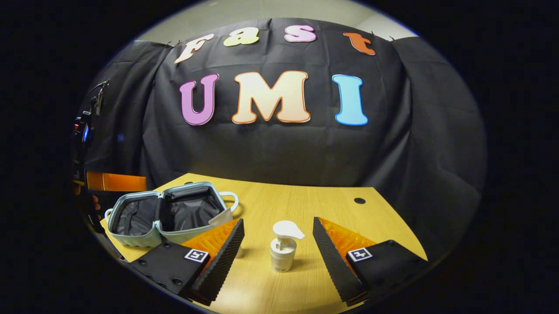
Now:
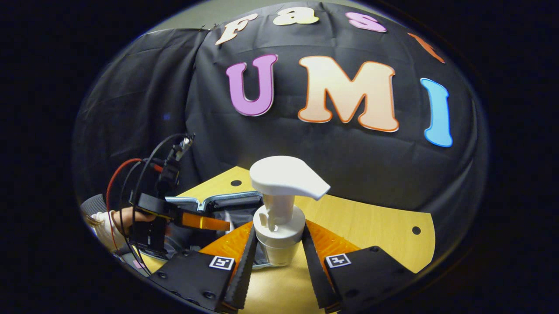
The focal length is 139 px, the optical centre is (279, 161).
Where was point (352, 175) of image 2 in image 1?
[281, 161]
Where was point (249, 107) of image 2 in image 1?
[195, 117]
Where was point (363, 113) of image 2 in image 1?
[280, 111]
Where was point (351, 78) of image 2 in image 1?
[271, 87]
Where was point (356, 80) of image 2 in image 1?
[274, 87]
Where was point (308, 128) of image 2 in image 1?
[240, 128]
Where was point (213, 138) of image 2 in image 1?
[167, 148]
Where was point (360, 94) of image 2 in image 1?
[277, 97]
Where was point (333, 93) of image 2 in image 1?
[257, 100]
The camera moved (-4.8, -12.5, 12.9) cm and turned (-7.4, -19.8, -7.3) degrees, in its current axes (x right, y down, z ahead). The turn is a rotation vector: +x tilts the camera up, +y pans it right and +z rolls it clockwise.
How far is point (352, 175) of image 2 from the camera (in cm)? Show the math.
In image 1: (281, 161)
Lens distortion: too large to triangulate
Estimated depth ≈ 47.5 cm
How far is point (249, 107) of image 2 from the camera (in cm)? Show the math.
In image 1: (195, 117)
Lens distortion: too large to triangulate
Estimated depth ≈ 56.1 cm
